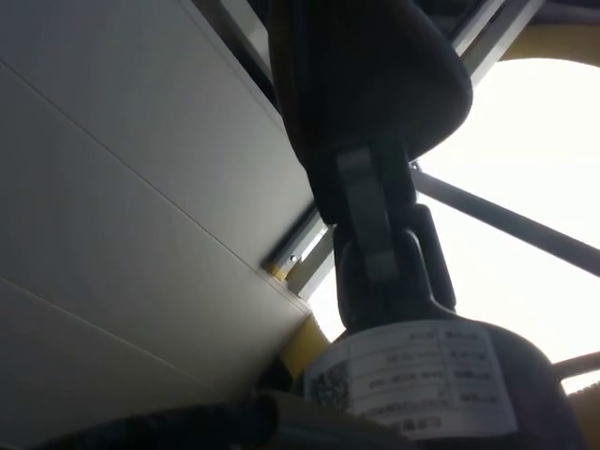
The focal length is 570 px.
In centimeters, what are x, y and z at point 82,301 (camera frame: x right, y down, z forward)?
(-62.2, 18.8, 163.4)

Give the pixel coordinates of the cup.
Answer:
(376, 85)

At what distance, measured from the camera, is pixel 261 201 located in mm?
1944

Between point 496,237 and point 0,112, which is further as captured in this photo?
point 496,237

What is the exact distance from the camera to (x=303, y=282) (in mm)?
2196

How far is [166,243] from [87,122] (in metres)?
0.452

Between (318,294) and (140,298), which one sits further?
(318,294)

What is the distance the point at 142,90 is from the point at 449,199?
4.216 ft

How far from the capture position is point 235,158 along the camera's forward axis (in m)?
1.802

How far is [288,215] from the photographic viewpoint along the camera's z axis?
6.774 feet

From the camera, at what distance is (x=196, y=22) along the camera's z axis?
5.036ft

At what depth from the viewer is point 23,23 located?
4.154 feet

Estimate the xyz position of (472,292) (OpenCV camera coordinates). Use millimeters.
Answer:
(642, 216, 2145)

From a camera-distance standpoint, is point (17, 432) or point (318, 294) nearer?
point (17, 432)

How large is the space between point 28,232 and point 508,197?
1.662m

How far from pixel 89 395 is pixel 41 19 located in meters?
1.104

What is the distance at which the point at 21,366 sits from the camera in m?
1.587

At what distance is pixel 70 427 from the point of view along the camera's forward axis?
1.802 metres
